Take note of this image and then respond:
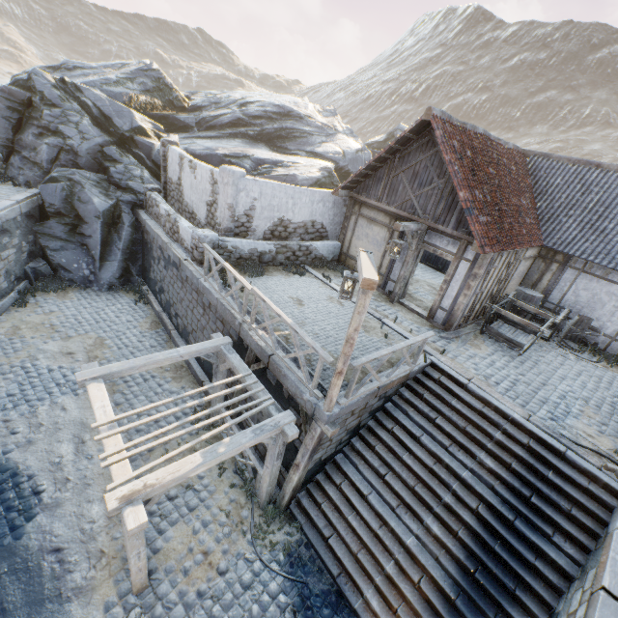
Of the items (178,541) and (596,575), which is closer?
(596,575)

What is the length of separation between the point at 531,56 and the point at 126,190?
110371 mm

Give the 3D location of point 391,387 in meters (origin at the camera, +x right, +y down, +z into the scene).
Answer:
(2.05, 1.95, 7.66)

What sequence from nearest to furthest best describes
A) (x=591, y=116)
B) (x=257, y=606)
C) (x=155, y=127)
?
(x=257, y=606)
(x=155, y=127)
(x=591, y=116)

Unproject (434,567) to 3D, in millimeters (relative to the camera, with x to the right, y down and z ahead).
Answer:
(2507, 5179, 6195)

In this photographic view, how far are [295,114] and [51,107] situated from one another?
15.7 meters

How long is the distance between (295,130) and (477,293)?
19485 millimetres

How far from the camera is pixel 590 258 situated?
34.9ft

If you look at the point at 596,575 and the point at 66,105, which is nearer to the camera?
the point at 596,575

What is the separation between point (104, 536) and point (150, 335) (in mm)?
7087

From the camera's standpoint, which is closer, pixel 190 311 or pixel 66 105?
pixel 190 311

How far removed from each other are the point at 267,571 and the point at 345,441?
10.2 feet

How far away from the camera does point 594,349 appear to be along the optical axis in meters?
11.3

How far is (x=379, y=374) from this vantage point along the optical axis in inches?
301

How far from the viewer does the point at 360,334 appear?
910 cm

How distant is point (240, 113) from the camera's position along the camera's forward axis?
873 inches

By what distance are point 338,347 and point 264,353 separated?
6.66 ft

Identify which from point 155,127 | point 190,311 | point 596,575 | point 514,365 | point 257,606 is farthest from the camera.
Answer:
point 155,127

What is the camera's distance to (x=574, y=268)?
1165 centimetres

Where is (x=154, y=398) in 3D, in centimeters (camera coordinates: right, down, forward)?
(-484, 279, 965)

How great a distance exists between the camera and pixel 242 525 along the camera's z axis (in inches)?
281

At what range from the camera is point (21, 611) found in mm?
5316

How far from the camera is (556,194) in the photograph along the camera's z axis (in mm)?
12133
